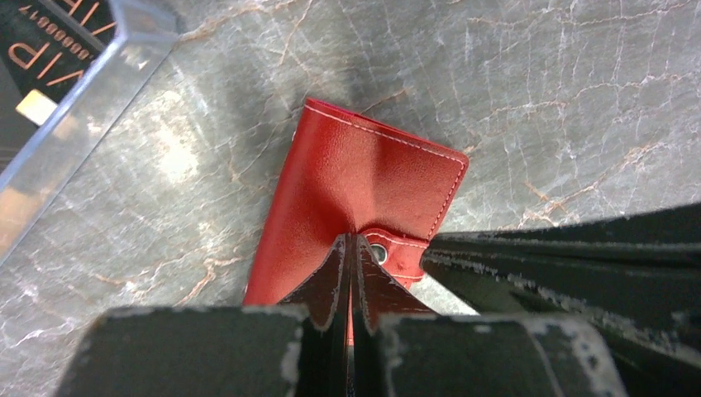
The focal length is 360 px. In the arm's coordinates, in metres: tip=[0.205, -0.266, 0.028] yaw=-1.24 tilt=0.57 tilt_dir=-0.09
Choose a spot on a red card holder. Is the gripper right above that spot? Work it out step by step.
Red card holder: at (371, 179)
Where the gripper would land: (340, 224)
Offset right in the image: about 0.011 m
Offset up in the image: about 0.025 m
Image right, in the arm's axes = (cos(yaw), sin(yaw)) = (cos(-1.24), sin(-1.24)) = (0.325, -0.946)
Image up, in the arm's axes = (-sin(yaw), cos(yaw)) = (0.946, 0.325)
Move = offset right * image right + offset up * image up = 0.011 * (0.325, -0.946) + 0.025 * (0.946, 0.325) = (0.027, -0.002) m
New position = tip + move = (0.205, -0.266) + (0.027, -0.002) = (0.232, -0.268) m
Distance to move = sqrt(0.027^2 + (-0.002)^2) = 0.027 m
Lined up (within 0.02 m)? 0.027 >= 0.02, so no
